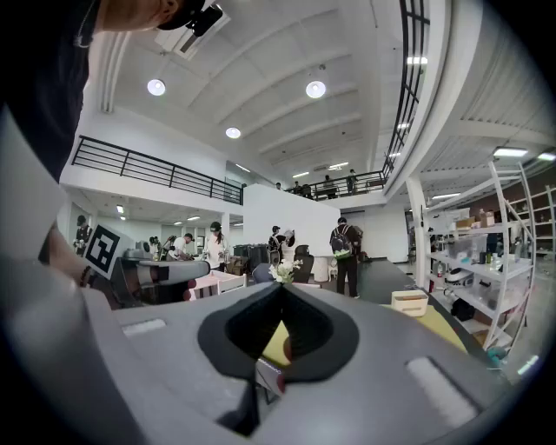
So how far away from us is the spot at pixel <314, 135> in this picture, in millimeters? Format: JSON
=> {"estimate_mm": 5544}
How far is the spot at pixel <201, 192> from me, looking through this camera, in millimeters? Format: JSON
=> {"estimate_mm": 4311}
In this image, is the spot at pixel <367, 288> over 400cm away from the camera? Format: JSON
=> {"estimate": false}
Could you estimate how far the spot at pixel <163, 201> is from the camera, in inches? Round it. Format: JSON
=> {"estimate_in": 121}
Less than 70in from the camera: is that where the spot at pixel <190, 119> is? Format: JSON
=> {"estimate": false}
